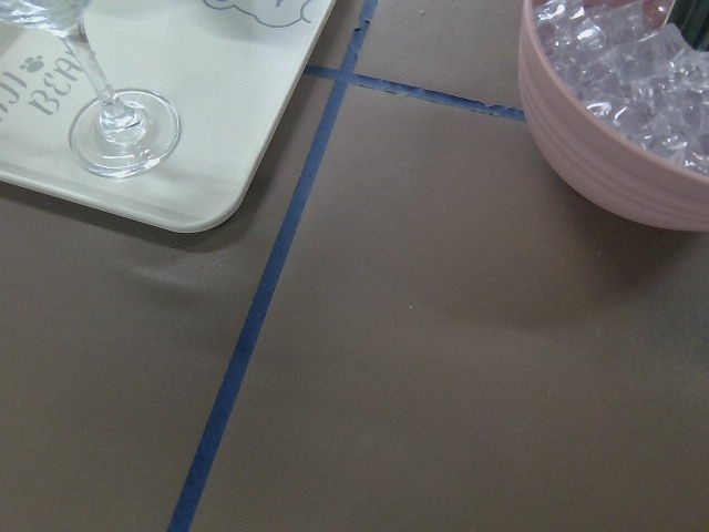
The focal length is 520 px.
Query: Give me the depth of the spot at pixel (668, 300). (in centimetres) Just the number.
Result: 29.9
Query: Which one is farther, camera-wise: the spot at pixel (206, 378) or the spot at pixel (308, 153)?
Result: spot at pixel (308, 153)
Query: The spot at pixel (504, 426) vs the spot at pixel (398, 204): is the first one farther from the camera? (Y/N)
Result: N
